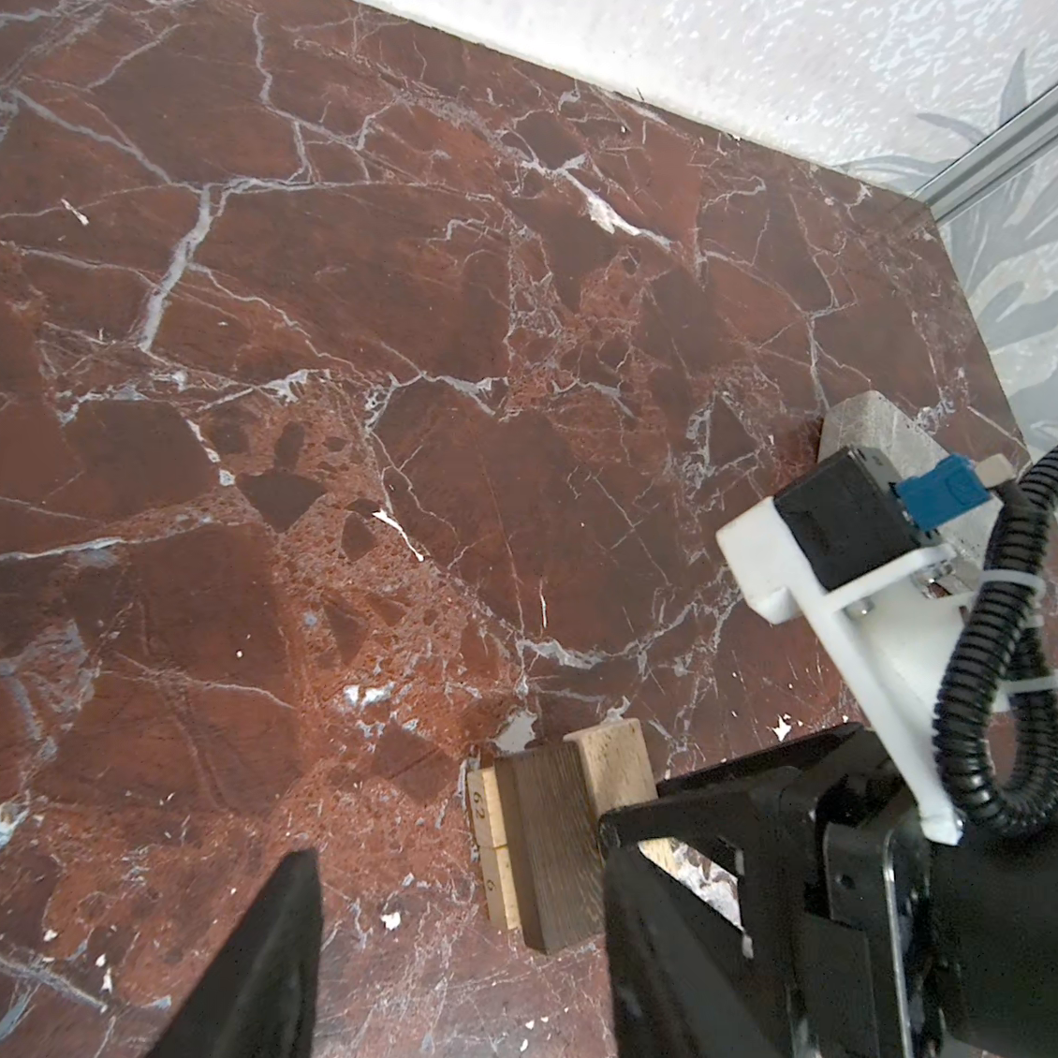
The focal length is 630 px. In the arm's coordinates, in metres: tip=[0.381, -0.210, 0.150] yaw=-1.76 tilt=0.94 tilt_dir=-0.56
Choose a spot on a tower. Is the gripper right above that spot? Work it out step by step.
Tower: at (547, 847)
Spot straight below the gripper: (279, 849)
Offset right in the image ≈ 0.086 m
Offset up in the image ≈ -0.001 m
Image right, in the arm's axes = (cos(yaw), sin(yaw)) = (cos(-1.76), sin(-1.76)) = (-0.188, -0.982)
Image up, in the arm's axes = (-sin(yaw), cos(yaw)) = (0.982, -0.188)
Move = offset right × image right + offset up × image up = 0.086 × (-0.188, -0.982) + (-0.001) × (0.982, -0.188) = (-0.017, -0.084) m
New position = tip + move = (0.381, -0.210) + (-0.017, -0.084) = (0.364, -0.294) m
Distance to move = √((-0.017)² + (-0.084)²) = 0.086 m
Lined up (within 0.02 m)? 0.086 ≥ 0.02, so no
